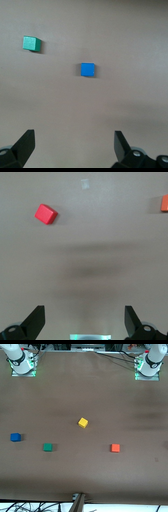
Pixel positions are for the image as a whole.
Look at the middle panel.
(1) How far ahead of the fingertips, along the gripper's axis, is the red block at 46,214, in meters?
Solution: Around 0.28 meters to go.
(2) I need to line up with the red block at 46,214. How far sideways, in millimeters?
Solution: 141 millimeters to the left or so.
